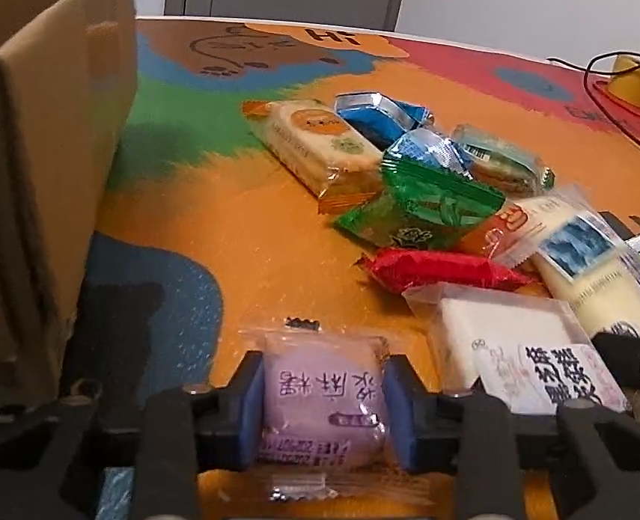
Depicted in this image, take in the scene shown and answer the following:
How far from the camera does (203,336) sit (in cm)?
18.4

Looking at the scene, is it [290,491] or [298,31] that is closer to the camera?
[290,491]

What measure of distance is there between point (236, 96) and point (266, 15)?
66.52 inches

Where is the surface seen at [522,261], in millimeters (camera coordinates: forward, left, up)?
(232, -88, -1)

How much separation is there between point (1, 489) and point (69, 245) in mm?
90

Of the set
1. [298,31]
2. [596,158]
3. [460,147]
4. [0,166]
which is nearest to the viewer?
[0,166]

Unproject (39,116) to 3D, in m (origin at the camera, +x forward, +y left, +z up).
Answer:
(0.108, 0.062, 0.031)

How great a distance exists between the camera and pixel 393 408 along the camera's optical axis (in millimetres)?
125

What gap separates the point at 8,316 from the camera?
0.11 m

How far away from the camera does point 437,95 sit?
438 mm

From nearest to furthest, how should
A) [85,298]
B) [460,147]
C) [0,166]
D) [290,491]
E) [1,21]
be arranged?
1. [0,166]
2. [290,491]
3. [85,298]
4. [1,21]
5. [460,147]

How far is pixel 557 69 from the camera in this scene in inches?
25.24

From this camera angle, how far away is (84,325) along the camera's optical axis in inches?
6.96

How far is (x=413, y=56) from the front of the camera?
531 millimetres

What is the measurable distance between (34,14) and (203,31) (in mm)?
264

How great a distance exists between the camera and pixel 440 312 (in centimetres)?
18.2

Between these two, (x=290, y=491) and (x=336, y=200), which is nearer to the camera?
(x=290, y=491)

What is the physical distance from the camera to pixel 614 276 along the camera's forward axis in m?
0.20

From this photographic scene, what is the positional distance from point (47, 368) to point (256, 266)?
0.333 feet

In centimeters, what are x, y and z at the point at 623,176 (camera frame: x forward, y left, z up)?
(37.7, -23.2, 6.2)

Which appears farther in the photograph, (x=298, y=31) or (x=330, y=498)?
(x=298, y=31)

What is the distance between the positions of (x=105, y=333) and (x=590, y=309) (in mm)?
180

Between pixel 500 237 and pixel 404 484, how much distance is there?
0.406 ft
